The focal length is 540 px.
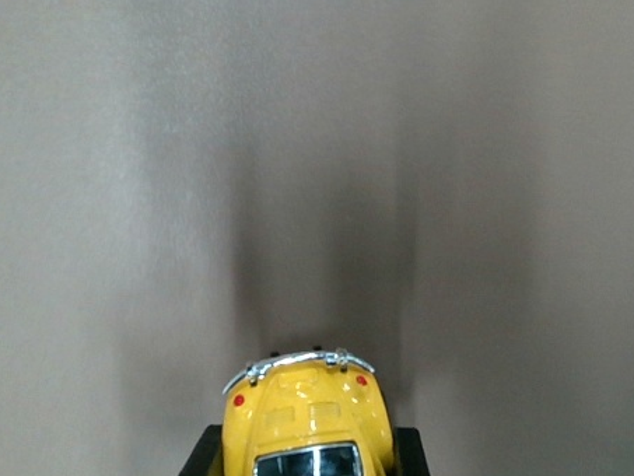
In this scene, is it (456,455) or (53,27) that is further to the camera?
(456,455)

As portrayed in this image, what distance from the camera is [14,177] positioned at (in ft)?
0.547

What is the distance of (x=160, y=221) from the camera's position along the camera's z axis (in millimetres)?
171

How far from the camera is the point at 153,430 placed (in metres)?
0.179

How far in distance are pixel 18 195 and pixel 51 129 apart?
2.2 cm

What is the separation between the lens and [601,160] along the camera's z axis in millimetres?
175

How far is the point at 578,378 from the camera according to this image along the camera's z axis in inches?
7.28

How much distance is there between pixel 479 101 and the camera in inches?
6.72

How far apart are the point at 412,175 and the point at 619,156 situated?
71 mm

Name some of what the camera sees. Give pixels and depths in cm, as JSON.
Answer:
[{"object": "yellow beetle car", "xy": [310, 462], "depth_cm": 12.7}]

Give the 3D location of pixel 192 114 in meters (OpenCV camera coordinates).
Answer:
(-0.037, -0.037, 0.167)

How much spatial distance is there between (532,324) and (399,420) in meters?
0.056

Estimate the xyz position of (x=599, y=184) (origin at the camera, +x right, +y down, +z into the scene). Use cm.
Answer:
(9.4, -1.8, 17.6)

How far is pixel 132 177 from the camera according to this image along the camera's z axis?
16.8cm

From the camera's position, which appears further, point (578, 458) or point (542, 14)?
point (578, 458)

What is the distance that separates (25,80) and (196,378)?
10.4cm

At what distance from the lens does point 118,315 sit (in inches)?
6.84
